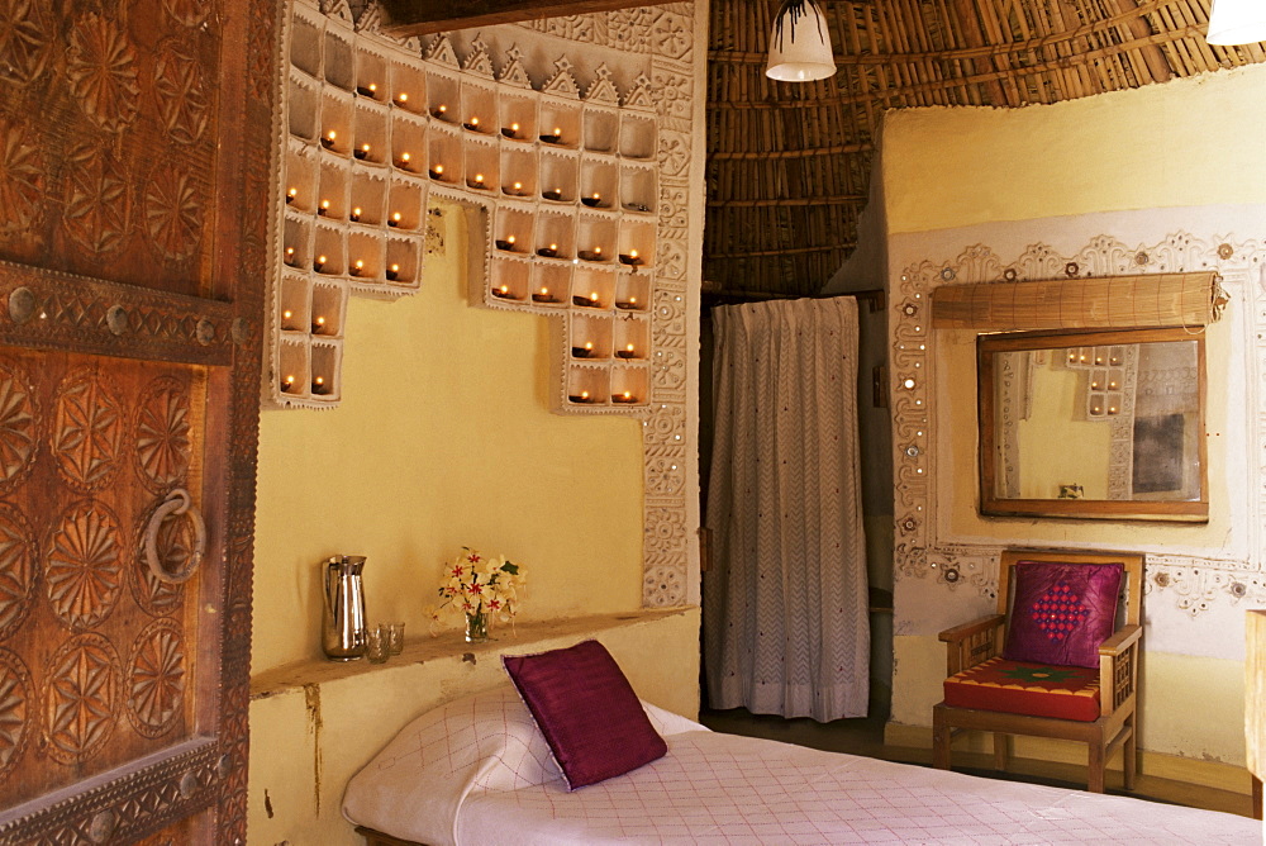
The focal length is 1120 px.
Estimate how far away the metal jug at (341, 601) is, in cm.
336.3
